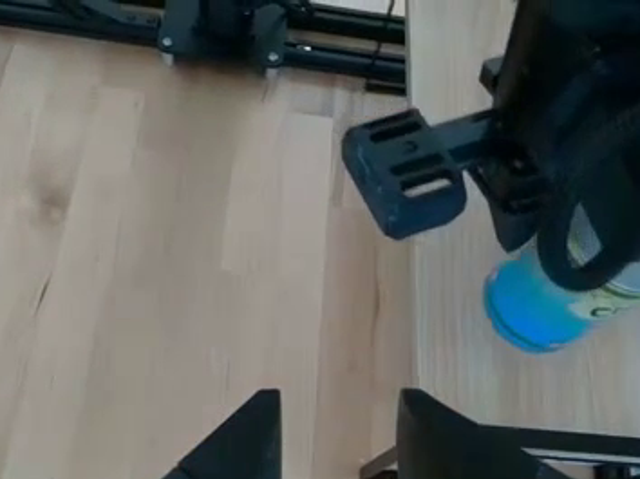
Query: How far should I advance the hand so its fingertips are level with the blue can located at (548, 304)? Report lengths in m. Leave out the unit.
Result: 0.212
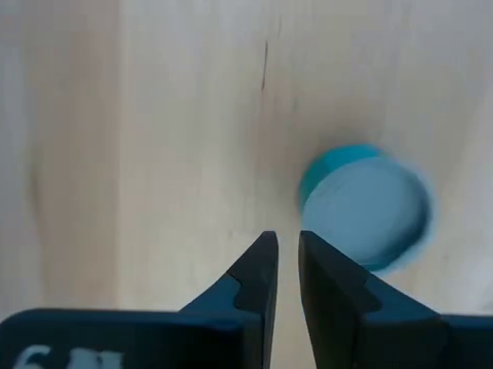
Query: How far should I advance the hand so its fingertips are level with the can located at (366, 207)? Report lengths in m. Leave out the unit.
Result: 0.062
